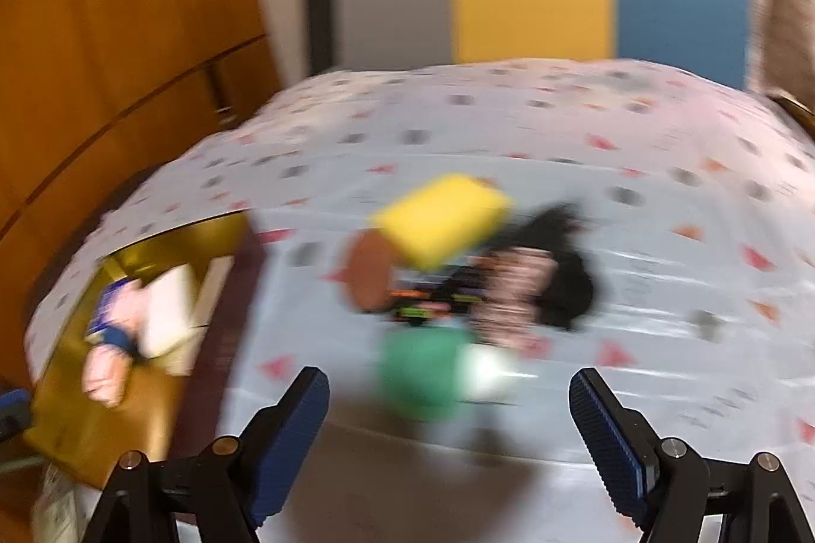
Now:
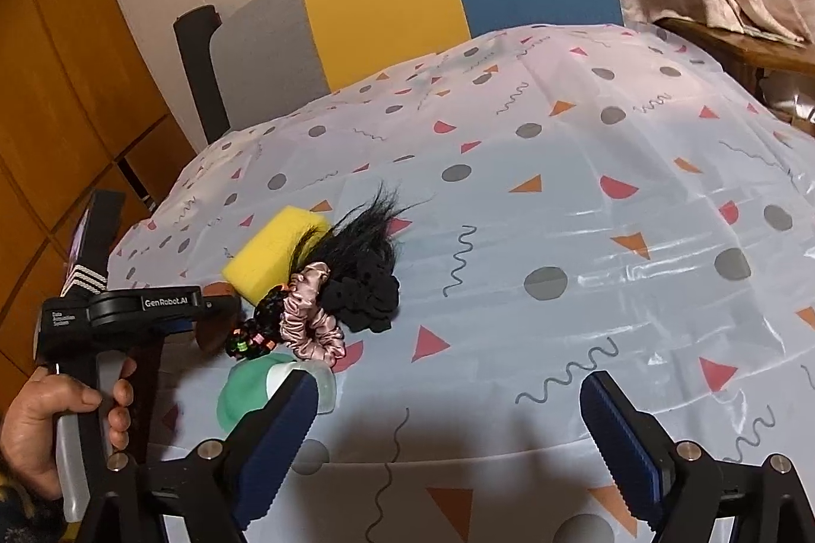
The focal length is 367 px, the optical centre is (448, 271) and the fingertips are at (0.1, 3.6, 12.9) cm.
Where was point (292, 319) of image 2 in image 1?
[493, 300]
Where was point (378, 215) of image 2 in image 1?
[570, 216]
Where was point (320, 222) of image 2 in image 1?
[505, 203]
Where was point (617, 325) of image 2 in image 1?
[750, 375]
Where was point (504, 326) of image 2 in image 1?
[671, 354]
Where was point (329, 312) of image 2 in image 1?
[530, 301]
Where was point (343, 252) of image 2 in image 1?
[536, 242]
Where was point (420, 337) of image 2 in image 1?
[606, 347]
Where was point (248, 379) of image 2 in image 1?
[437, 351]
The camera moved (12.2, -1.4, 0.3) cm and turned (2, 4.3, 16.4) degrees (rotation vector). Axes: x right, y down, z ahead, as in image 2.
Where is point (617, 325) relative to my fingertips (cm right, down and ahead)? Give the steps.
Match in image 1: (750, 375)
Lens distortion: too large to triangulate
Estimated depth ≈ 20.9 cm
Right of the camera ≈ 10.5 cm
Down from the camera ≈ 3.3 cm
Offset = (right, down, depth) - fingertips = (10.5, 3.3, 20.9) - (0.1, 3.6, 12.9) = (10.4, -0.3, 8.0) cm
Between the fingers? no
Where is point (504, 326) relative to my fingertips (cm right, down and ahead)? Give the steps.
Match in image 1: (671, 354)
Lens distortion: too large to triangulate
Estimated depth ≈ 23.1 cm
Right of the camera = (x - centre x) × depth / focal length = (504 - 448) × 23.1 / 367 = 3.5 cm
Down from the camera = (y - centre y) × depth / focal length = (326 - 271) × 23.1 / 367 = 3.5 cm
Offset = (right, down, depth) - fingertips = (3.5, 3.5, 23.1) - (0.1, 3.6, 12.9) = (3.4, -0.1, 10.2) cm
Between the fingers? no
